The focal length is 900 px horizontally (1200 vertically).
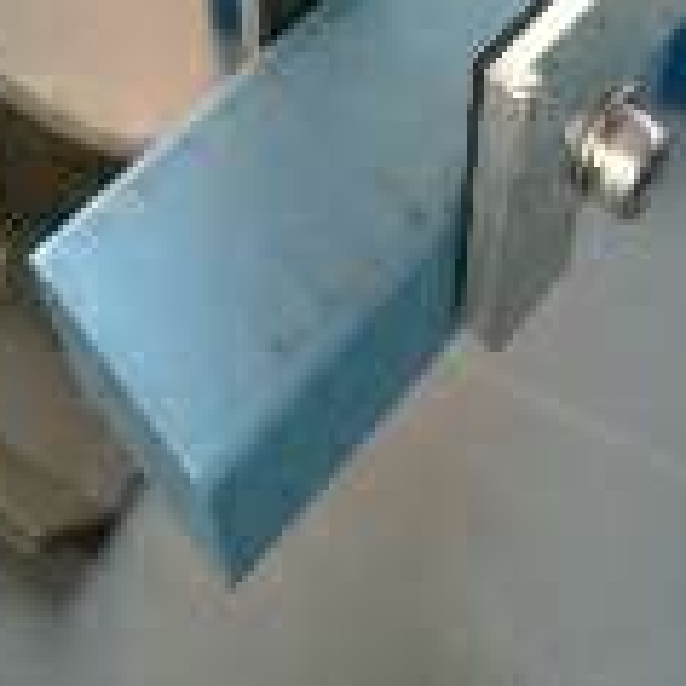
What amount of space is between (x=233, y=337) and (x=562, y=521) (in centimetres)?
21.5

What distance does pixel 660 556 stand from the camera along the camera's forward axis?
298 mm

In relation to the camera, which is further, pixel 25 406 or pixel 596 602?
pixel 25 406

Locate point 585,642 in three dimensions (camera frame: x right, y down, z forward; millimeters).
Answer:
(78, 72, 287)

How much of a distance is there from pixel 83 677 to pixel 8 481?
0.178 ft

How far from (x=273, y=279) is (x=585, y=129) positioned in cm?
4.2

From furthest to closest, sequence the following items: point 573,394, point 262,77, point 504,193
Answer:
1. point 573,394
2. point 262,77
3. point 504,193

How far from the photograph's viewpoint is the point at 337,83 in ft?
0.440

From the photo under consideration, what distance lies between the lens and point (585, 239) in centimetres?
36.2

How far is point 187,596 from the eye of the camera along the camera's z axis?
0.995 ft

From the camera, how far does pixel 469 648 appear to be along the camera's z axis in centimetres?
28.8

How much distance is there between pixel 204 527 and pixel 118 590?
20.4 centimetres

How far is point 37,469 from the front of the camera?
31.8 centimetres

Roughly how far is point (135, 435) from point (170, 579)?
0.630 feet

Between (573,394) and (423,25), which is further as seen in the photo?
(573,394)

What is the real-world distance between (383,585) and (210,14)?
9.47 inches

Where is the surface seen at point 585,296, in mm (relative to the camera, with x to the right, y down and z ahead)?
(94, -13, 349)

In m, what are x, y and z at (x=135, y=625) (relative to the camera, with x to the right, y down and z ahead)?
(-0.069, 0.071, 0.300)

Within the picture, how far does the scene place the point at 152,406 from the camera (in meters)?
0.112

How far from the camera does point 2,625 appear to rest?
0.992 ft

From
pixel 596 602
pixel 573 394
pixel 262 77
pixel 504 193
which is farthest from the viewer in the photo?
pixel 573 394

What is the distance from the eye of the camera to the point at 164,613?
0.301m

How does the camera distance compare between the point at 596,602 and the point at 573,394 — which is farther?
the point at 573,394
